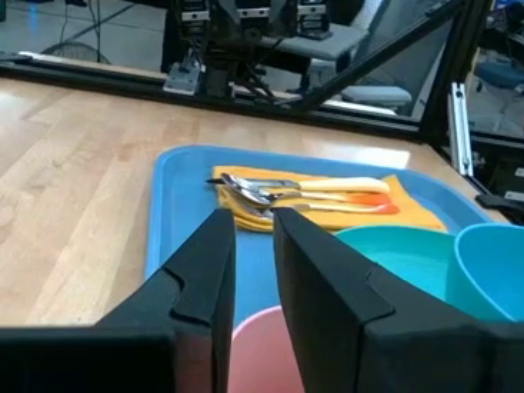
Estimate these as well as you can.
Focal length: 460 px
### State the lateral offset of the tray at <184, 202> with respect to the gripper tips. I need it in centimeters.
Left by 3.3 cm

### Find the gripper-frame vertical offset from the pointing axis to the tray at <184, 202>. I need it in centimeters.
Down by 16.0 cm

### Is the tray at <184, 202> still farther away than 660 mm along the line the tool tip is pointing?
No

